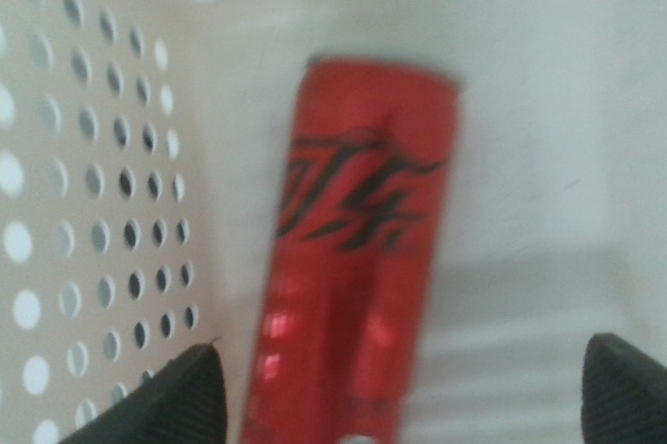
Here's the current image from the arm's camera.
What is the separation between the fingertips and the red cola can @ (x=373, y=140)? Tell me briefly.
My estimate: 0.079 m.
